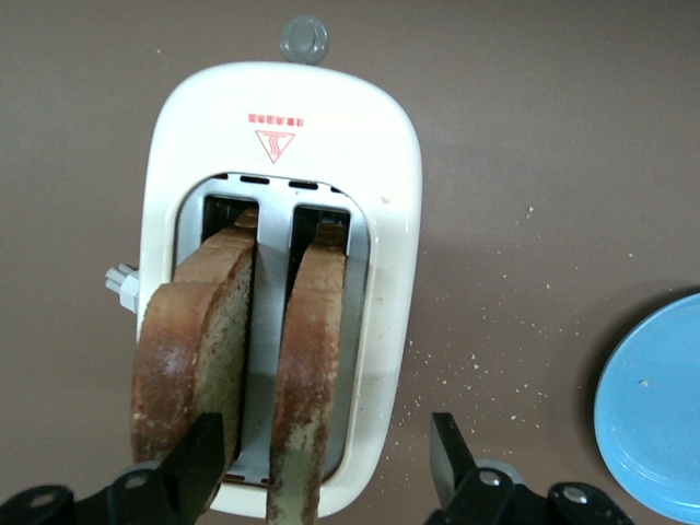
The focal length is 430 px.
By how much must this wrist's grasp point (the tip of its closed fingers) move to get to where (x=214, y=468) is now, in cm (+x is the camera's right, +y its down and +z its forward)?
(-3.8, 0.8, -1.8)

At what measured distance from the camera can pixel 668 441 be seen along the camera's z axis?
0.351 meters

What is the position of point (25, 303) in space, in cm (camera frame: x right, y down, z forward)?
(-29.2, 3.2, 37.4)

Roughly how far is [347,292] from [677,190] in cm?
29.9

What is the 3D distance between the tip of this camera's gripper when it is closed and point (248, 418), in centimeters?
6.0

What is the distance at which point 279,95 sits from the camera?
178mm

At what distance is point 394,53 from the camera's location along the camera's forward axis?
1.064 feet

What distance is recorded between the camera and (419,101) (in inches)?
12.94

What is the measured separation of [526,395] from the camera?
361mm

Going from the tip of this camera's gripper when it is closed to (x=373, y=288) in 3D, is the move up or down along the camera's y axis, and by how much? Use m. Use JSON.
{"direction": "up", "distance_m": 0.053}

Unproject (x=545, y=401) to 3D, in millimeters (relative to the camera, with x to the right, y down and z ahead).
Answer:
(164, 115, 361)

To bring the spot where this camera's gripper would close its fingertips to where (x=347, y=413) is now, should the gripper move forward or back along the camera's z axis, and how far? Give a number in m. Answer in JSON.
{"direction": "forward", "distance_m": 0.035}

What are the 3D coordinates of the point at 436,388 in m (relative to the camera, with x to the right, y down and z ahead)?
(0.072, 0.105, 0.365)

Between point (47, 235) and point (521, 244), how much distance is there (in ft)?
1.312

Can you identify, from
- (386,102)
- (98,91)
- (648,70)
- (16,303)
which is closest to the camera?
(386,102)

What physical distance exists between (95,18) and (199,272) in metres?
0.303

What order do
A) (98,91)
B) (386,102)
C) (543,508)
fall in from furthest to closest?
(98,91) → (386,102) → (543,508)

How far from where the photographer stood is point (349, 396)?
198 mm

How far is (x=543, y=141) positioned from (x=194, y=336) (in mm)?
301

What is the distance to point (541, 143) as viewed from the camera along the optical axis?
1.078ft

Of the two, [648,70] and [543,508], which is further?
[648,70]

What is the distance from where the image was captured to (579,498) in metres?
0.097

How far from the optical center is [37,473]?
40.1 cm

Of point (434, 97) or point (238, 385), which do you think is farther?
point (434, 97)

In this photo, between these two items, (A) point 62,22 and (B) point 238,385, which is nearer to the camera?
(B) point 238,385

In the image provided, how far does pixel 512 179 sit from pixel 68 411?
442 millimetres

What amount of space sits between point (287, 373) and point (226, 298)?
44mm
